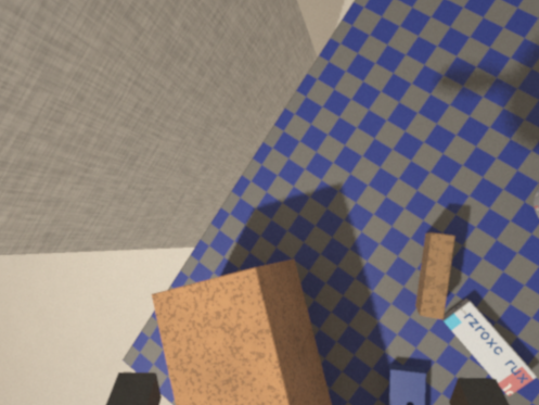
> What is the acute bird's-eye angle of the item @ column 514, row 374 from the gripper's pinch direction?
Roughly 49 degrees
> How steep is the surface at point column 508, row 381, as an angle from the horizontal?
Roughly 0 degrees
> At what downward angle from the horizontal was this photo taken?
Roughly 74 degrees
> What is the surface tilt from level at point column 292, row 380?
Roughly 90 degrees
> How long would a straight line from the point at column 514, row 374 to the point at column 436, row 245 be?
Roughly 0.141 m
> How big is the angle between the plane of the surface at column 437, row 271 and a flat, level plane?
Roughly 0 degrees
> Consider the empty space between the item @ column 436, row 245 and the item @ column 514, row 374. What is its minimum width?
Roughly 0.009 m
